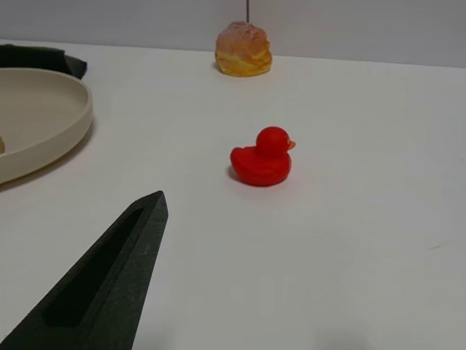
[request] Could you figure out which of the plate and the red toy duck is farther away?
[reply] The plate
[request] Please check if the red toy duck's width goes beyond 25 millimetres.
[reply] Yes
